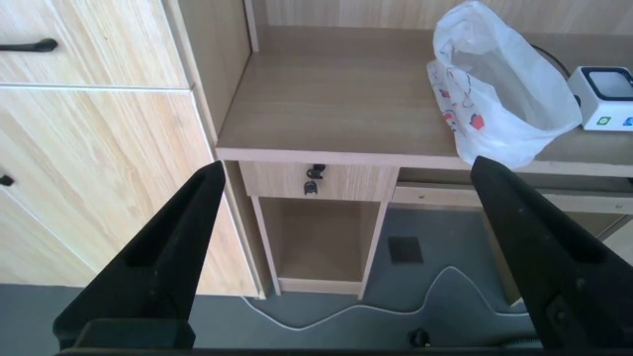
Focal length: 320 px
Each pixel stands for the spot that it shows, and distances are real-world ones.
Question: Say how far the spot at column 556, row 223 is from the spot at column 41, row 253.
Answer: Approx. 1024 mm.

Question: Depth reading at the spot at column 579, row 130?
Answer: Approx. 560 mm.

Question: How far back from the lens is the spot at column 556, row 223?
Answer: Approx. 92 mm.

